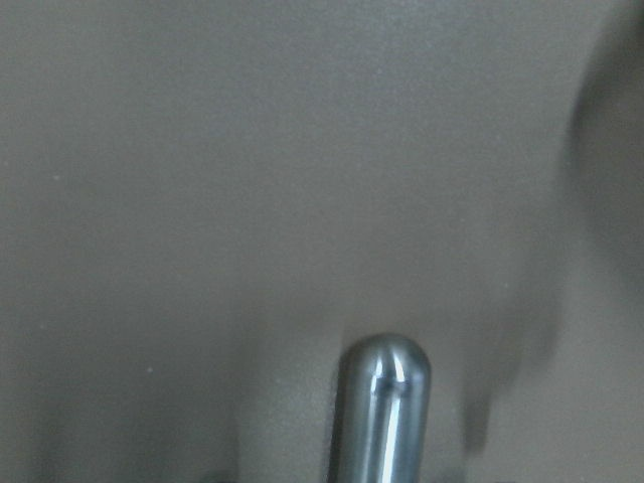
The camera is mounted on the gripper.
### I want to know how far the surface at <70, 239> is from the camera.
The estimated depth of the surface at <70, 239> from the camera is 0.136 metres.

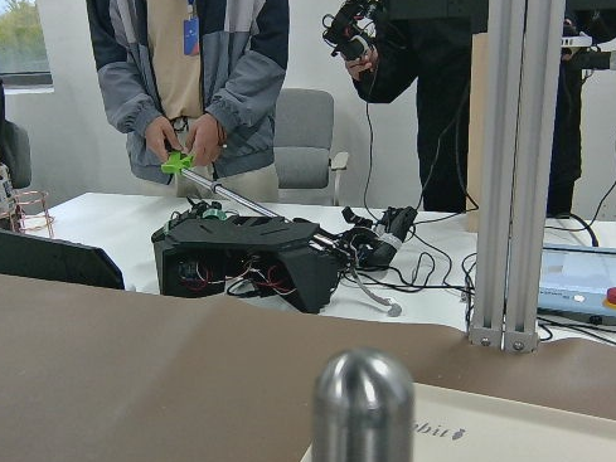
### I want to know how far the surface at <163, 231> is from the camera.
The estimated depth of the surface at <163, 231> from the camera is 1.106 metres.

